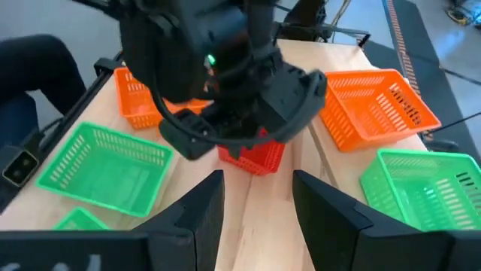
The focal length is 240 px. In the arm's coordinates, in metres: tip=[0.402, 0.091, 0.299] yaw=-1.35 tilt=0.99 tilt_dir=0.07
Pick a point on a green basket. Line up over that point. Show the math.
Green basket: pixel (422, 184)
Where the gripper would land: (198, 266)
Offset right in the image ≈ 0.301 m
Offset up in the image ≈ 0.099 m
Image right, in the arm's axes = (cos(yaw), sin(yaw)) = (cos(-1.35), sin(-1.35)) = (0.219, -0.976)
Image up, in the arm's axes = (-sin(yaw), cos(yaw)) = (0.976, 0.219)
Move = offset right × image right + offset up × image up = 0.301 × (0.219, -0.976) + 0.099 × (0.976, 0.219) = (0.163, -0.272) m
Goal = tip + move = (0.402, 0.091) + (0.163, -0.272) = (0.565, -0.181) m
Length of the move = √(0.163² + (-0.272)²) = 0.317 m
Lined up already (within 0.02 m)? 0.317 ≥ 0.02, so no
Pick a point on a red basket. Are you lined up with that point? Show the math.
Red basket: pixel (251, 162)
Where the gripper would land: (198, 266)
Offset right in the image ≈ 0.071 m
Offset up in the image ≈ 0.159 m
Image right, in the arm's axes = (cos(yaw), sin(yaw)) = (cos(-1.35), sin(-1.35)) = (0.219, -0.976)
Image up, in the arm's axes = (-sin(yaw), cos(yaw)) = (0.976, 0.219)
Move = offset right × image right + offset up × image up = 0.071 × (0.219, -0.976) + 0.159 × (0.976, 0.219) = (0.171, -0.034) m
Goal = tip + move = (0.402, 0.091) + (0.171, -0.034) = (0.573, 0.057) m
Length of the move = √(0.171² + (-0.034)²) = 0.174 m
Lined up (within 0.02 m)? 0.174 ≥ 0.02, so no
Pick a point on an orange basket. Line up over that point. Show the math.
Orange basket: pixel (374, 113)
Where the gripper would land: (198, 266)
Offset right in the image ≈ 0.257 m
Offset up in the image ≈ 0.220 m
Image right, in the arm's axes = (cos(yaw), sin(yaw)) = (cos(-1.35), sin(-1.35)) = (0.219, -0.976)
Image up, in the arm's axes = (-sin(yaw), cos(yaw)) = (0.976, 0.219)
Move = offset right × image right + offset up × image up = 0.257 × (0.219, -0.976) + 0.220 × (0.976, 0.219) = (0.271, -0.203) m
Goal = tip + move = (0.402, 0.091) + (0.271, -0.203) = (0.673, -0.112) m
Length of the move = √(0.271² + (-0.203)²) = 0.339 m
Lined up already (within 0.02 m)? 0.339 ≥ 0.02, so no
